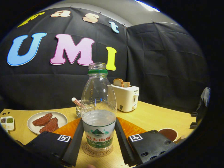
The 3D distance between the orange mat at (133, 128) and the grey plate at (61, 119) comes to 33.0 centimeters.
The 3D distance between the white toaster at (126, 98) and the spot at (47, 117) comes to 42.9 centimeters.
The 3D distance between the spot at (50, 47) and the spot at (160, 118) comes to 86.0 centimeters.
